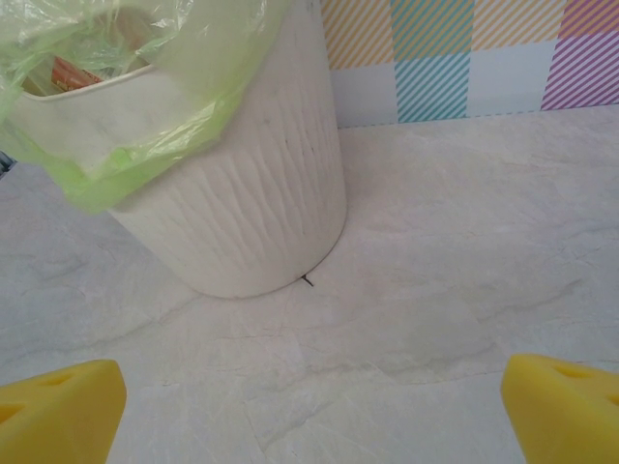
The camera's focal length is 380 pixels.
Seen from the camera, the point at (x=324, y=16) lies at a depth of 44.1 cm.
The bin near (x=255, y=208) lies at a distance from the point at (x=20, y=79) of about 15.9 cm.
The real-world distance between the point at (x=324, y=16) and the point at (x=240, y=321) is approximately 35.7 cm.
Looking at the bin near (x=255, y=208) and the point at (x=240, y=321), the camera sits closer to the bin near (x=255, y=208).
